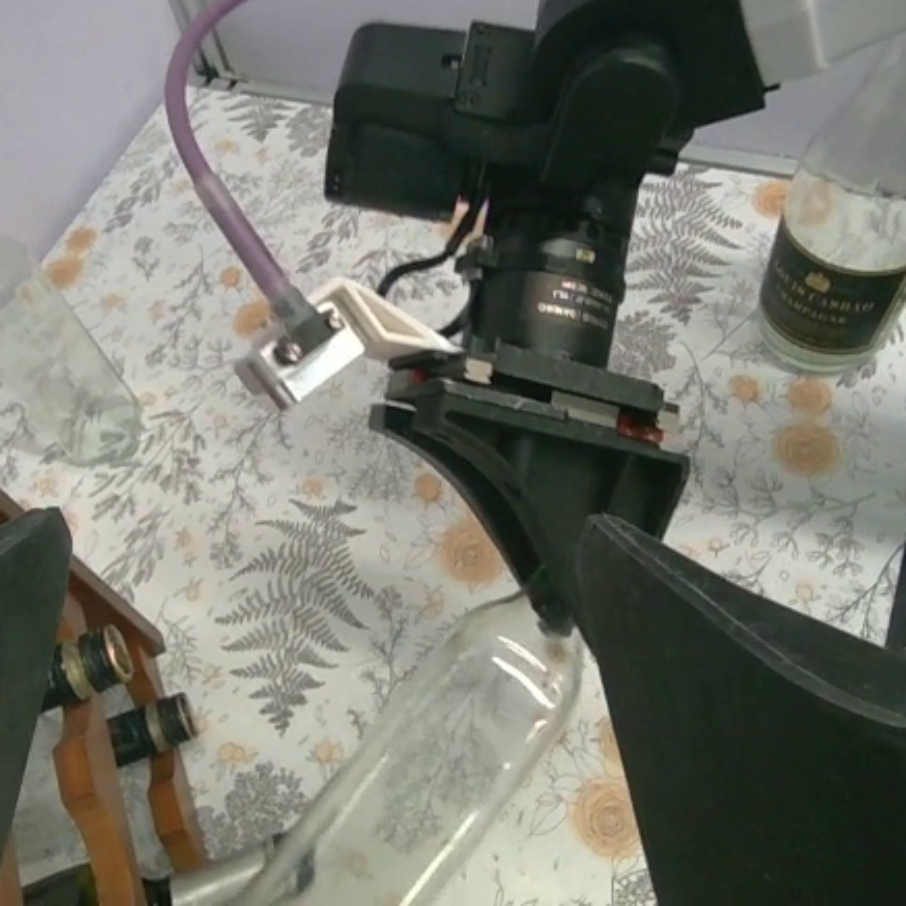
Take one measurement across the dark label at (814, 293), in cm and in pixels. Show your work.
Actual size ~ 7.1 cm
Opposite edges: (766, 274), (883, 320)
Size in the image = sqrt((883 - 766)**2 + (320 - 274)**2) = 126 px
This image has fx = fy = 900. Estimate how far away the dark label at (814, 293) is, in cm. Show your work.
Distance = focal length * actual size / size in the image = 900 * 7.1 / 126 = 50.7 cm
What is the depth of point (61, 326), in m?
0.582
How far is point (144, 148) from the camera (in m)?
0.863
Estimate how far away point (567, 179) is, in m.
0.309
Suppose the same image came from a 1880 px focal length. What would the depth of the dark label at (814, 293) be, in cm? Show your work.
Distance = focal length * actual size / size in the image = 1880 * 7.1 / 126 = 105.9 cm
